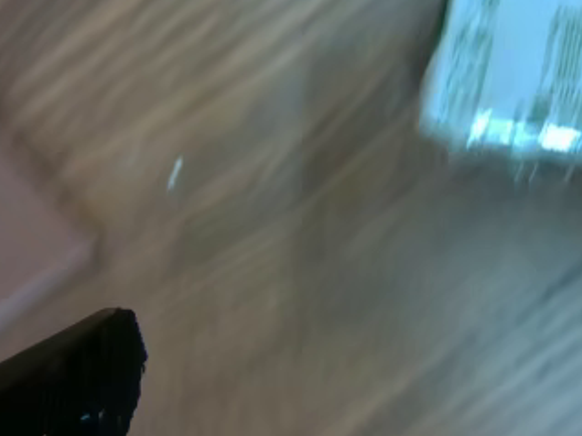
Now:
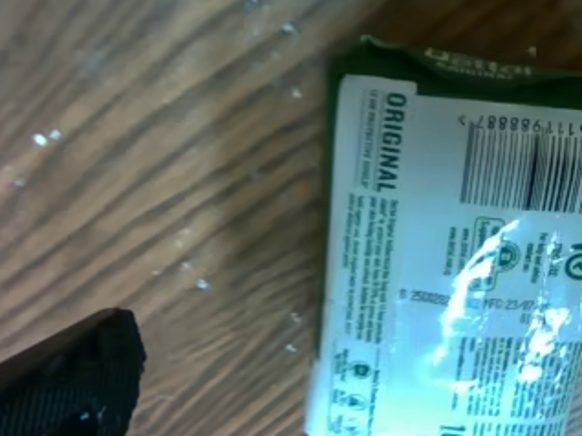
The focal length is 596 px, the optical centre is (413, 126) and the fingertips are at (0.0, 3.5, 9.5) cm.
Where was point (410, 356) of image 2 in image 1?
[518, 22]
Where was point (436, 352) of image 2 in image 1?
[538, 17]
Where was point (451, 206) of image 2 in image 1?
out of view
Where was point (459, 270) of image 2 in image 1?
out of view
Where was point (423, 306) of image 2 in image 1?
out of view
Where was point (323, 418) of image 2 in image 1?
[439, 96]
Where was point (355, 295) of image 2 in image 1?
out of view
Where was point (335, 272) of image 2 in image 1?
out of view
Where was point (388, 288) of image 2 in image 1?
out of view
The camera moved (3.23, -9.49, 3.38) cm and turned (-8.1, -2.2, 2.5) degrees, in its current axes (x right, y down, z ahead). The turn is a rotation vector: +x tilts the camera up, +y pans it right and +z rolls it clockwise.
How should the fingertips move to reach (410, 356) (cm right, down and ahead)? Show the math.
Match in image 1: (518, 22)
Lens distortion: small
With the camera's turn undone = (518, 22) rotated by (8.1, 2.2, -2.5) degrees = (539, -74)
Shift in y = -74 - 356 = -430 px
Pixels from centre = -74 - 126 = -200 px
Depth = (focal length * move down - pixels from centre * move ahead) / shift = (596 * (-9.49) - (-200) * 3.38) / (-430) = (-5656.04 - (-676)) / (-430) = -4980.04 / (-430) = 11.6 cm
Right of the camera = (x - centre x) * depth / focal length = (410 - 413) * 11.6 / 596 = -0.1 cm
Down from the camera = (y - centre y) * depth / focal length = (356 - 126) * 11.6 / 596 = 4.5 cm
Offset = (right, down, depth) - fingertips = (-0.1, 4.5, 11.6) - (0.0, 3.5, 9.5) = (-0.1, 1.0, 2.1) cm
Between the fingers? no
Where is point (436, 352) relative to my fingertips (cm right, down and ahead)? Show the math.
Match in image 1: (538, 17)
Lens distortion: small
With the camera's turn undone = (538, 17) rotated by (8.1, 2.2, -2.5) degrees = (560, -81)
Shift in y = -81 - 352 = -433 px
Pixels from centre = -81 - 126 = -207 px
Depth = (focal length * move down - pixels from centre * move ahead) / shift = (596 * (-9.49) - (-207) * 3.38) / (-433) = (-5656.04 - (-699.66)) / (-433) = -4956.38 / (-433) = 11.4 cm
Right of the camera = (x - centre x) * depth / focal length = (436 - 413) * 11.4 / 596 = 0.4 cm
Down from the camera = (y - centre y) * depth / focal length = (352 - 126) * 11.4 / 596 = 4.3 cm
Offset = (right, down, depth) - fingertips = (0.4, 4.3, 11.4) - (0.0, 3.5, 9.5) = (0.4, 0.8, 1.9) cm
Between the fingers? maybe
